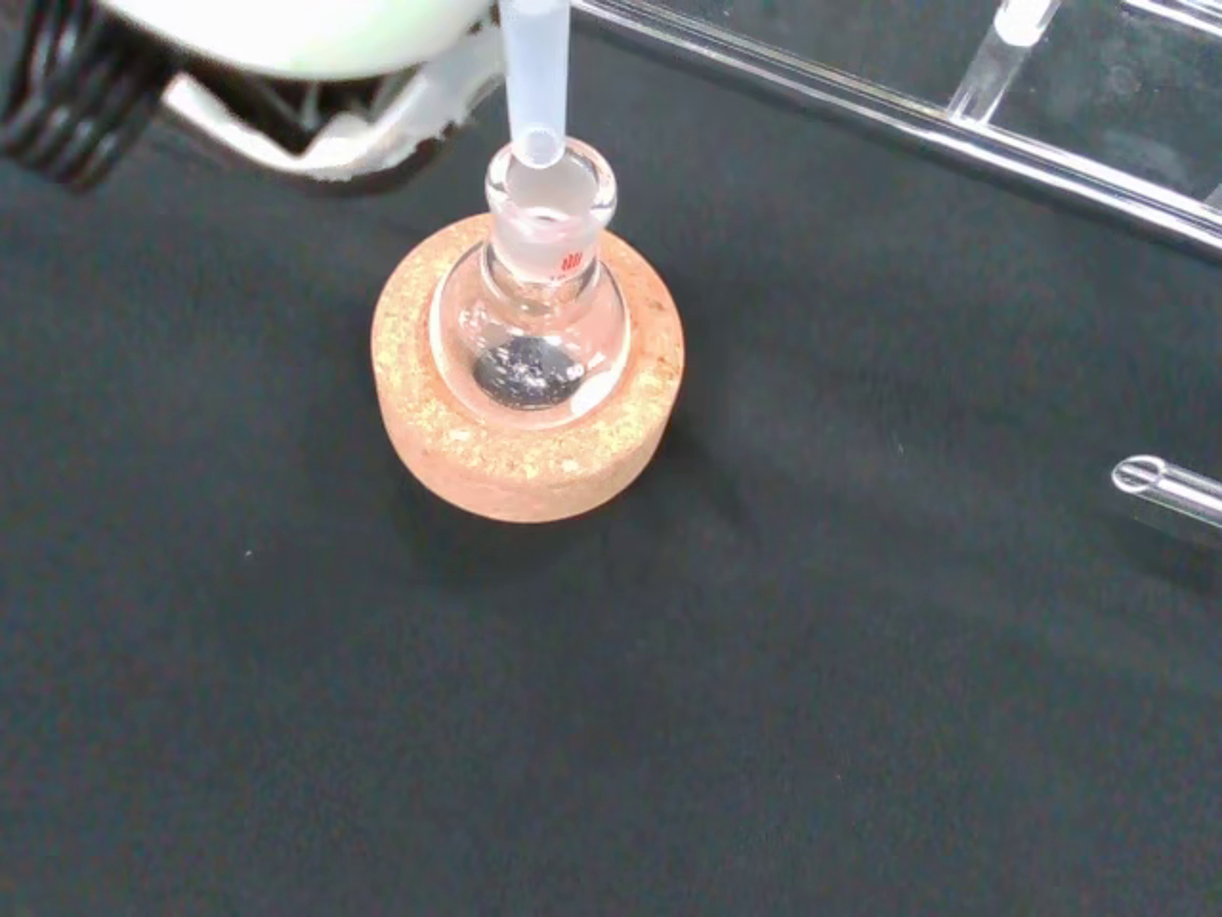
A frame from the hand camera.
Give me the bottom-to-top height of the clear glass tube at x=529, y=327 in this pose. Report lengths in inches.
3.6
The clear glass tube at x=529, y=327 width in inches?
1.7
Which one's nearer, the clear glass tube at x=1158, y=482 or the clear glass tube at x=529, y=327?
clear glass tube at x=529, y=327
